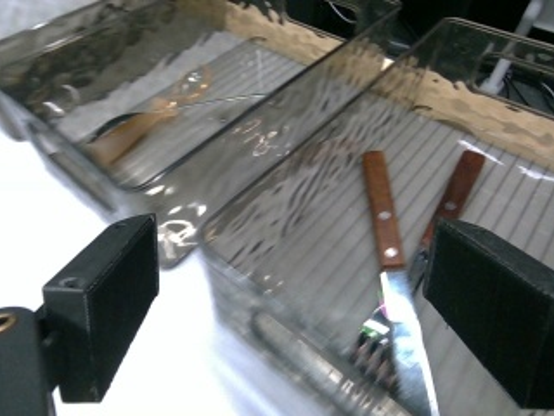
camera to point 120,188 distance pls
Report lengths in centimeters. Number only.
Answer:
16.9
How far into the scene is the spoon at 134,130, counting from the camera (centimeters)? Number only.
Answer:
28.8
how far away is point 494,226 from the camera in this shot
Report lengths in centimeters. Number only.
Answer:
25.6
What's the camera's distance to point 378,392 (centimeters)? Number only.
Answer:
12.5
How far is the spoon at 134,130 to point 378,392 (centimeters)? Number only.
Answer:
24.9
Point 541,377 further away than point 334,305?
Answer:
nope
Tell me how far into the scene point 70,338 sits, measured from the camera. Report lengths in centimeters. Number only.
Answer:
6.2
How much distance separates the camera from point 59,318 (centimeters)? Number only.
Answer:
6.1
